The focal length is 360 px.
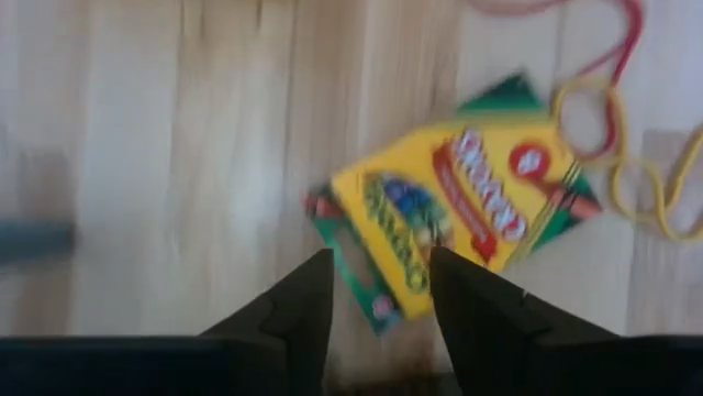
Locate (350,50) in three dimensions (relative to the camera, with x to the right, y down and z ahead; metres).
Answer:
(-0.001, -0.069, 0.163)

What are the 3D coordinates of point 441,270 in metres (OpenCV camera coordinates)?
(0.023, 0.018, 0.095)

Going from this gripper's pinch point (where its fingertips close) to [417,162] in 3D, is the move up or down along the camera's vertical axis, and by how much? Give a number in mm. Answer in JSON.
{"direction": "up", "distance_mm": 36}

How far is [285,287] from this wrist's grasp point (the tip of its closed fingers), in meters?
0.041

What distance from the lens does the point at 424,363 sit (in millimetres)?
166

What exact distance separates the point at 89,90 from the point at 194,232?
0.272 feet

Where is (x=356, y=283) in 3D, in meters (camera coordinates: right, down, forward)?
(0.001, 0.038, 0.166)

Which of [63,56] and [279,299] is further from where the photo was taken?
[63,56]

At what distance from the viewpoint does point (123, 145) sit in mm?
166

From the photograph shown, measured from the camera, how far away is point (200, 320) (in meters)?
0.168

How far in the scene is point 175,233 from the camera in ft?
0.547

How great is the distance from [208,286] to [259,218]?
41mm

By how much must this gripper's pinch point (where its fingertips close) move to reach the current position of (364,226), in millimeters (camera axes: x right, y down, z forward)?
(-6, -9, 44)

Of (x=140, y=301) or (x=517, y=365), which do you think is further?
(x=140, y=301)

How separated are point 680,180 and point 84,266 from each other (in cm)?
28.2

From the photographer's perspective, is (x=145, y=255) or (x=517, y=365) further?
(x=145, y=255)

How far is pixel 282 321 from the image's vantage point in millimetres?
62

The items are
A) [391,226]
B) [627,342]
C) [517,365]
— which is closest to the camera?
[627,342]

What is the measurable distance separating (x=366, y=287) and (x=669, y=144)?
15.4 centimetres

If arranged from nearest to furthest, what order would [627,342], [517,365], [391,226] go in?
[627,342]
[517,365]
[391,226]

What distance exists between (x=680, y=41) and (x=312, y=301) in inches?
7.98

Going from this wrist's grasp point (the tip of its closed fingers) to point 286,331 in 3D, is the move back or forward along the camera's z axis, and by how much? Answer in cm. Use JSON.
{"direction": "back", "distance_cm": 5.1}

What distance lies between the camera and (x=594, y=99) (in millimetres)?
162

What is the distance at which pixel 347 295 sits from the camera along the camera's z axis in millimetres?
166

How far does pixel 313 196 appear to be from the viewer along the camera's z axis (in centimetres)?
16.5

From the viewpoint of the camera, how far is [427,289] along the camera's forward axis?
154mm

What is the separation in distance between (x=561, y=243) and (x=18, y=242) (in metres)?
0.239
